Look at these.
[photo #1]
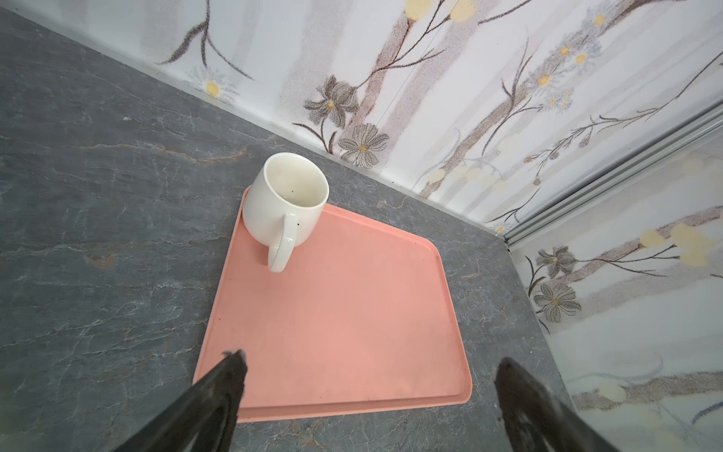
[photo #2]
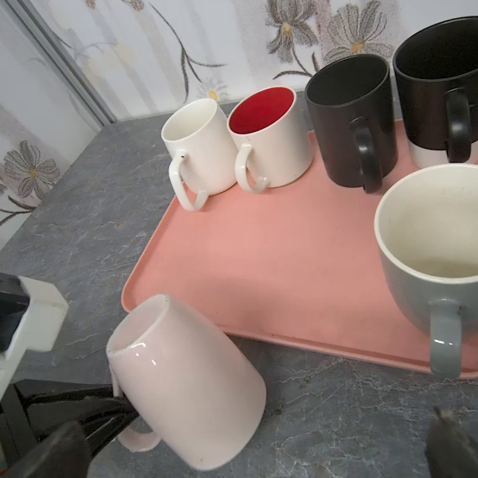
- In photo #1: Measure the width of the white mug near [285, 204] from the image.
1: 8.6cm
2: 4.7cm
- 1: 8.6cm
